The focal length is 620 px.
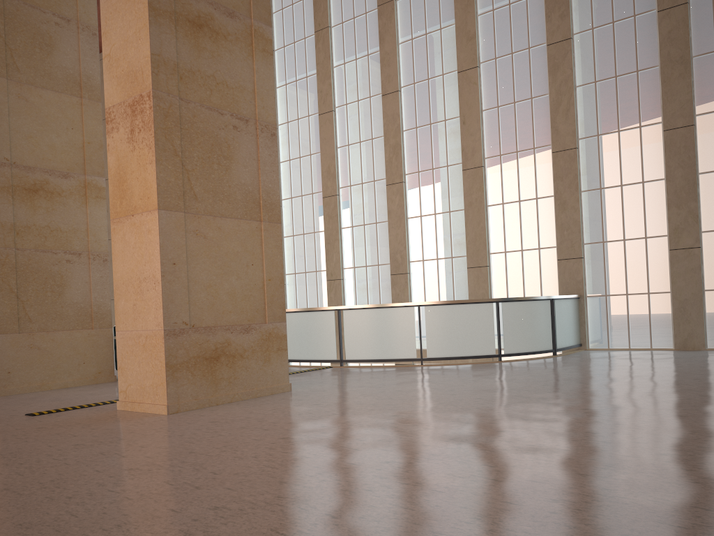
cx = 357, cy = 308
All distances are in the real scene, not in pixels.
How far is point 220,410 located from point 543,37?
16.7 metres

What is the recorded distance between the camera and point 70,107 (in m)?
16.3

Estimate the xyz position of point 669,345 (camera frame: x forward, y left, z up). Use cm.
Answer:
(1830, -928, -111)

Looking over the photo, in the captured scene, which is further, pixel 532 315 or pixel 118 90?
pixel 532 315

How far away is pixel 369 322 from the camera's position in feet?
57.6

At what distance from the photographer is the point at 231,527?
4.75m

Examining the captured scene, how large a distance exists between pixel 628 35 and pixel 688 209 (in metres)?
5.69

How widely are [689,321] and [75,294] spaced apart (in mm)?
17104

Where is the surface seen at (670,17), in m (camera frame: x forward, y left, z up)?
(17.93, -9.11, 8.46)

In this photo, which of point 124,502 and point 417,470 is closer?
point 124,502

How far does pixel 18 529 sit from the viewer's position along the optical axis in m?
4.97

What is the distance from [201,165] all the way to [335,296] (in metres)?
14.7

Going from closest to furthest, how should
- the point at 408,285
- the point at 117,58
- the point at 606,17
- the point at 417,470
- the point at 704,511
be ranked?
1. the point at 704,511
2. the point at 417,470
3. the point at 117,58
4. the point at 606,17
5. the point at 408,285

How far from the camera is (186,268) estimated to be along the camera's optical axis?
11.0 meters

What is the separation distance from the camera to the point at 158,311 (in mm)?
10643

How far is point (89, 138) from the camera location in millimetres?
16666

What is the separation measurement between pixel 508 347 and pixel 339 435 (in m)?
10.2

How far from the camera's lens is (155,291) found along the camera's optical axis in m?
10.7

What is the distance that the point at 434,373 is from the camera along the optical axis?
15.0m

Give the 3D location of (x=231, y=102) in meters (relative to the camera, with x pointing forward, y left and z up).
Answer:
(12.05, 2.45, 4.01)

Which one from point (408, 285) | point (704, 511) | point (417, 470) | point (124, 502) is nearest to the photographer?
point (704, 511)

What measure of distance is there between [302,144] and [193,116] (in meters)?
16.0

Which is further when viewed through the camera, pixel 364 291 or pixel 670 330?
pixel 364 291
